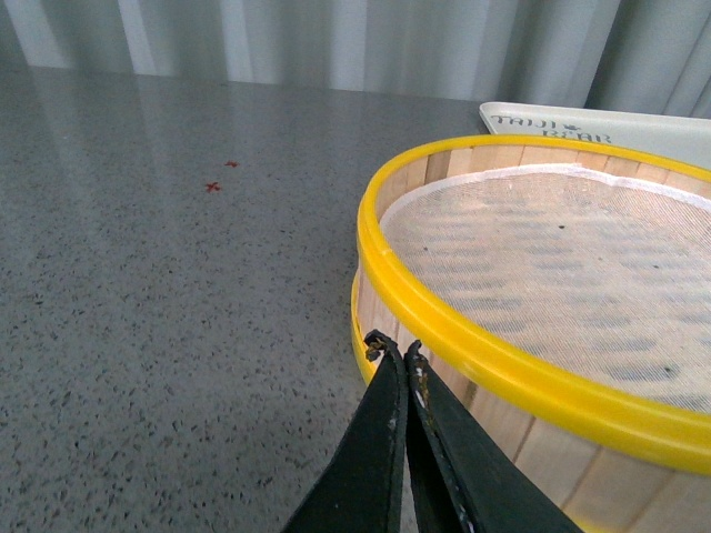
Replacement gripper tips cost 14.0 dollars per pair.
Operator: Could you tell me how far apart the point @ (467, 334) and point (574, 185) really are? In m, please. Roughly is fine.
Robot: 0.21m
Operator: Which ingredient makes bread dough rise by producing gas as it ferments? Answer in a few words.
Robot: Yeast
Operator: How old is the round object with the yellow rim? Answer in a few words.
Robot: Can't tell from the photo.
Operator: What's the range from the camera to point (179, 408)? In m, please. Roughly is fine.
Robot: 0.18m
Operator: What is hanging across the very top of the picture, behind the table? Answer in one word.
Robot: Curtain
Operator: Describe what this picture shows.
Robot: The dark tips of a gripper are beside a large round object with a yellow rim and pale slatted sides on a speckled grey surface, with a whitish item and a pale curtain behind.
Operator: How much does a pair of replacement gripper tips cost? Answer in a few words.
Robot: 14.0 dollars
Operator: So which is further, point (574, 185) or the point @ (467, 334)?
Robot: Point (574, 185)
